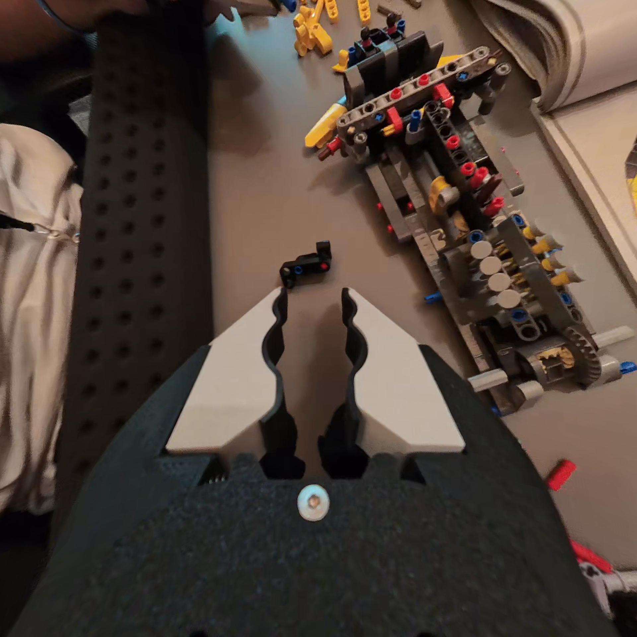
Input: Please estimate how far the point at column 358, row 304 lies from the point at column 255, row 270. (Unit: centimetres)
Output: About 9.4 centimetres.
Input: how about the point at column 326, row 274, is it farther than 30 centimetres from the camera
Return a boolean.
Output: false
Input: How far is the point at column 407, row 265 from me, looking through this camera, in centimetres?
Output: Depth: 16.4 centimetres.
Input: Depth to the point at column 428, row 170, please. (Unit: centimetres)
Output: 16.4 centimetres or so.
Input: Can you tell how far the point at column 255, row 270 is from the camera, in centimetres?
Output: I'd say 18.4 centimetres.
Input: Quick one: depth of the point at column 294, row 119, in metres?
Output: Approximately 0.203 metres.
